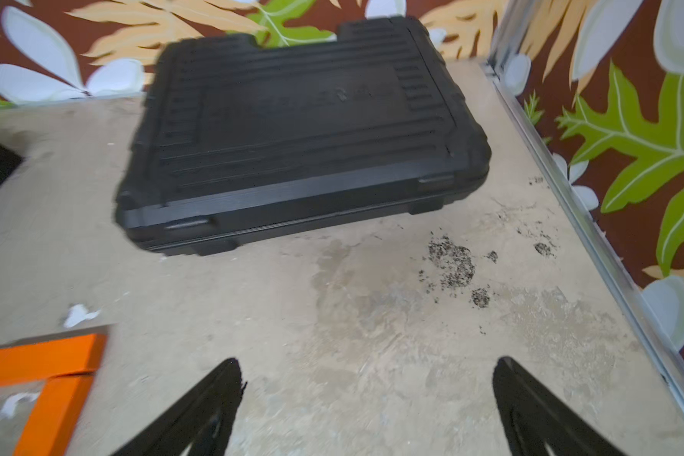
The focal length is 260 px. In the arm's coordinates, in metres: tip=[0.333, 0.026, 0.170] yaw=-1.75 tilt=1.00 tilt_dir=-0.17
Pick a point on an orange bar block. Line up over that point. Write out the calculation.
Orange bar block: pixel (73, 356)
Going straight down, the gripper lands at: (369, 382)
Offset right in the image ≈ -0.262 m
Offset up in the image ≈ 0.017 m
Image right, in the arm's axes = (cos(yaw), sin(yaw)) = (cos(-1.75), sin(-1.75)) = (-0.178, -0.984)
Image up, in the arm's axes = (-sin(yaw), cos(yaw)) = (0.984, -0.178)
Move = offset right × image right + offset up × image up = -0.262 × (-0.178, -0.984) + 0.017 × (0.984, -0.178) = (0.063, 0.255) m
New position = tip + move = (0.333, 0.026) + (0.063, 0.255) = (0.396, 0.281) m
Length of the move = √(0.063² + 0.255²) = 0.263 m
Lined up to begin with (within 0.02 m)? 0.263 ≥ 0.02, so no
